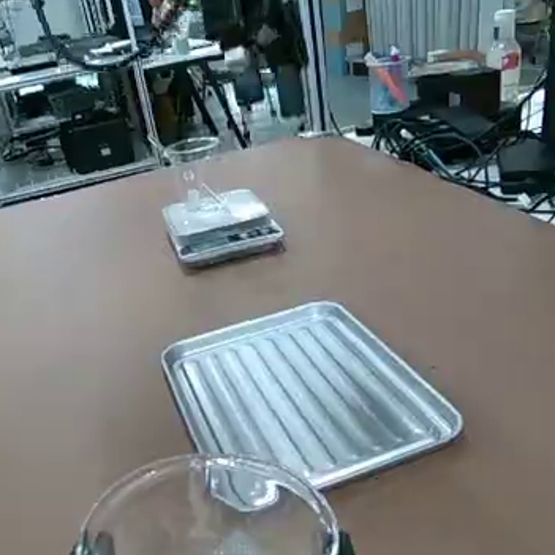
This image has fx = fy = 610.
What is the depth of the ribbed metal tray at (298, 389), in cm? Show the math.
Physical span ≈ 19.9 cm
Opposite edges: (190, 433), (408, 366)
Span in pixels = √((408 - 190)² + (433 - 366)²) = 228 px
Distance from the camera = focal length · physical span / span in pixels = 610 · 19.9 / 228 = 53.2 cm
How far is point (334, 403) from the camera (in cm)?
52.1
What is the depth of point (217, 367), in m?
0.599
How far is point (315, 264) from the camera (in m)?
0.783
